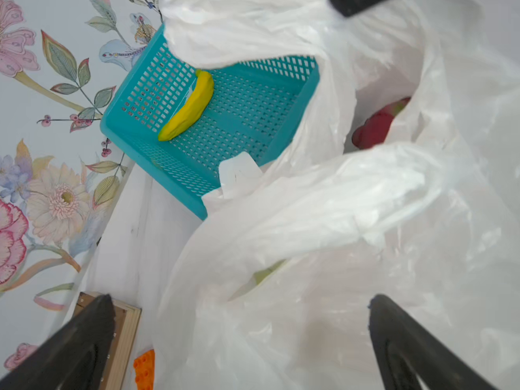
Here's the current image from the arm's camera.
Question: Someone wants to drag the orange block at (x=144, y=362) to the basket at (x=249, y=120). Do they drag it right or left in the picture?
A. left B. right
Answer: B

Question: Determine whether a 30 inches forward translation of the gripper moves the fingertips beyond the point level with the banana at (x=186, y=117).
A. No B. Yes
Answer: B

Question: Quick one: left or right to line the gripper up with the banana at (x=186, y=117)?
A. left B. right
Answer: A

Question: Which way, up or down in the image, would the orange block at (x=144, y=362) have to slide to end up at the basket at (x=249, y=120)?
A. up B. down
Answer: A

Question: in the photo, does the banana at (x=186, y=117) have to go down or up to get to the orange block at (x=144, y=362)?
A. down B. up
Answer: A

